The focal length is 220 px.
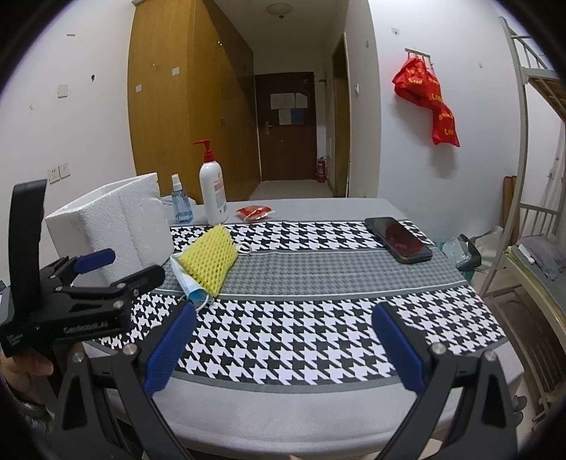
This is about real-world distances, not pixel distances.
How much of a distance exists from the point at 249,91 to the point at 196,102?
6.716ft

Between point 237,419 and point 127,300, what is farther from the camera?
point 237,419

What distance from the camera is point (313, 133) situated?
3.511 meters

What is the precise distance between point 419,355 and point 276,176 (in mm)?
4075

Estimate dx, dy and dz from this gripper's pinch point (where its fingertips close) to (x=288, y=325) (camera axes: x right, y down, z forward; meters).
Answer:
(0.005, 0.061, 0.108)

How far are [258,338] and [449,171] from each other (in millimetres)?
1675

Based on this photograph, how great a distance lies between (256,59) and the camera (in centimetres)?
285.1

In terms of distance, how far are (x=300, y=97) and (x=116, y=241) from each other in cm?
391.5

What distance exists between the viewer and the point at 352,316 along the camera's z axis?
24.1 centimetres

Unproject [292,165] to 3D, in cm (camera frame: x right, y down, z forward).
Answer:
(15.8, -138.1, 382.7)

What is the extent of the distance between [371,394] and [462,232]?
6.265 feet

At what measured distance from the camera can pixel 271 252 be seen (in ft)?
1.238

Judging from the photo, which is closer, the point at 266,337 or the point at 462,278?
the point at 266,337

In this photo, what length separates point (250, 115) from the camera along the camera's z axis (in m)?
3.032

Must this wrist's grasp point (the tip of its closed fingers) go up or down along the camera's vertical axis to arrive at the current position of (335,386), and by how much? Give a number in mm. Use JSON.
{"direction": "down", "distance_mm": 98}

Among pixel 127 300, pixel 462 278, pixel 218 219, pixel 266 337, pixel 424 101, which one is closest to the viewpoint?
pixel 127 300

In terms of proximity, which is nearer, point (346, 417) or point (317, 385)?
point (346, 417)

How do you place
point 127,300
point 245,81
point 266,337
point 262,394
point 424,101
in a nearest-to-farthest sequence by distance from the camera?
point 127,300
point 262,394
point 266,337
point 424,101
point 245,81

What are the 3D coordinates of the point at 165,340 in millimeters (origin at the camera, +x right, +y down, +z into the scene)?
(-49, 41, 74)

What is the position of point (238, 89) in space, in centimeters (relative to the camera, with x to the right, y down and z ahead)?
(-58.1, -196.1, 227.4)

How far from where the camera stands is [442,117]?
0.929 m

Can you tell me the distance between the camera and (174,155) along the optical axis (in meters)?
1.387

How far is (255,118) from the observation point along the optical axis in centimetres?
342.5

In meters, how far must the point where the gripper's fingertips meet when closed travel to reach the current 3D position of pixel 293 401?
0.110

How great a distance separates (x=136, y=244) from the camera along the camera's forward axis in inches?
11.14

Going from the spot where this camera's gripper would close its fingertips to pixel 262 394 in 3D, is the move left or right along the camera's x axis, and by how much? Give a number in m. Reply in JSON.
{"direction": "left", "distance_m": 0.020}

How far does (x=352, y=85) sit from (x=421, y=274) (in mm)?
1945
